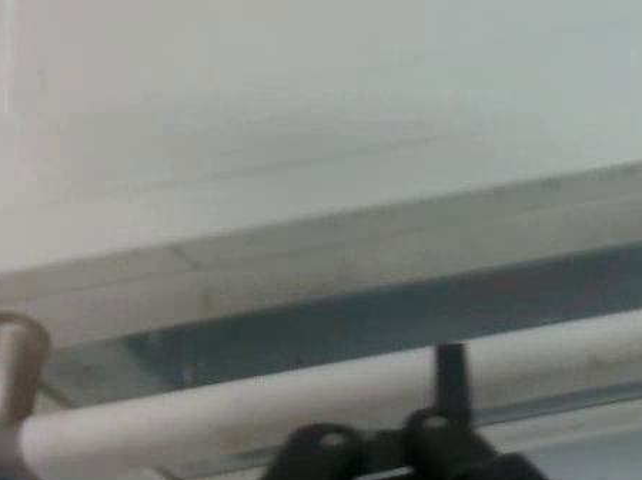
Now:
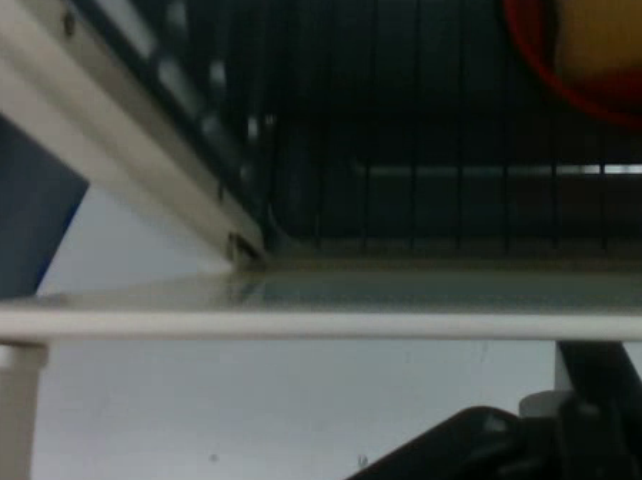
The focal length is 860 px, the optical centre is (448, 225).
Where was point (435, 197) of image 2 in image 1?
hidden
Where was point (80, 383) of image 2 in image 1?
out of view
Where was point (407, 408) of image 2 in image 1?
out of view
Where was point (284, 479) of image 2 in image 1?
out of view
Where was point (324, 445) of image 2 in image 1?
out of view
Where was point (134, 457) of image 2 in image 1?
out of view
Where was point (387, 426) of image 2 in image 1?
out of view
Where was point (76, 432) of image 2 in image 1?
out of view
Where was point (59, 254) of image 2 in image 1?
out of view
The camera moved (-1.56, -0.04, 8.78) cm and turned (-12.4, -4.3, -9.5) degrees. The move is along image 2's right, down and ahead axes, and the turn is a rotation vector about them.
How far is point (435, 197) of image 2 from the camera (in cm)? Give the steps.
Match in image 1: hidden, so can't triangulate
Depth by eye ≈ 45.6 cm
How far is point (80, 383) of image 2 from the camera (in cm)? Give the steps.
Match in image 1: out of view, so can't triangulate
Depth by eye ≈ 45.3 cm
